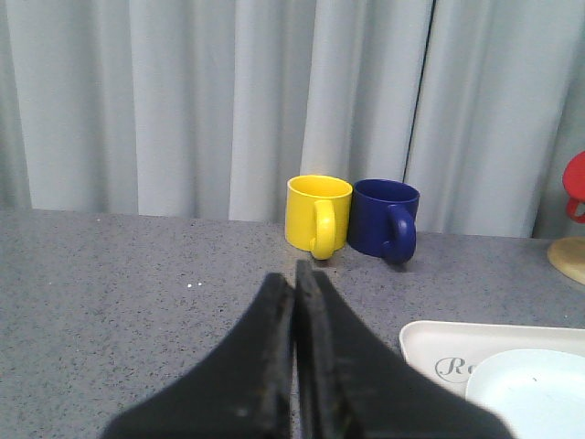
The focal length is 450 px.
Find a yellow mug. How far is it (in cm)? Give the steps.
Pixel: (317, 198)
Edge pixels: (286, 212), (348, 221)
Apparent span = √((348 - 286)² + (221 - 212)²) = 63 px
Physical span ≈ 8.4 cm
Distance from the camera = focal length · physical span / apparent span = 450 · 8.4 / 63 = 60.0 cm
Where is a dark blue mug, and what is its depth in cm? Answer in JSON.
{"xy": [385, 205], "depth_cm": 56.9}
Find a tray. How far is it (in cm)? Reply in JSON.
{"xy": [443, 349], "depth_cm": 42.9}
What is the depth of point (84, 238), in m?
0.600
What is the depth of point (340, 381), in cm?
6.7
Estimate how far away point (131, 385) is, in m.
0.367
